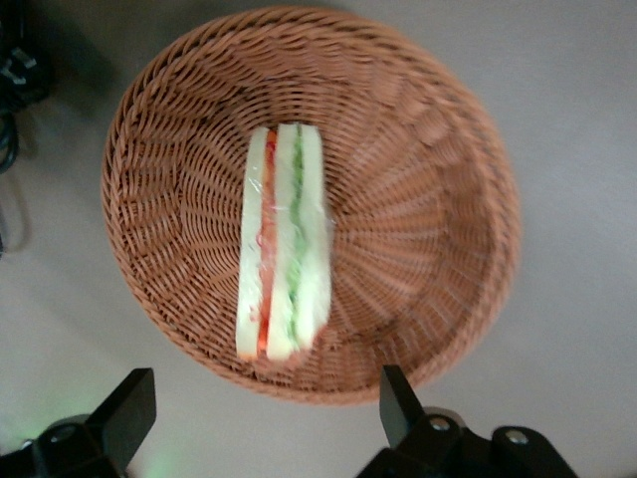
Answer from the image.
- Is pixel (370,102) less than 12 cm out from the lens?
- nope
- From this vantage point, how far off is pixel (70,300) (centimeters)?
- 40.4 cm
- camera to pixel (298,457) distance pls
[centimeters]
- 44.4 cm
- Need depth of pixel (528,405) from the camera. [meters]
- 0.357 m
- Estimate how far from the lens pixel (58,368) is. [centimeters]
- 45.2 cm
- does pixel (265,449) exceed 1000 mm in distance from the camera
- nope
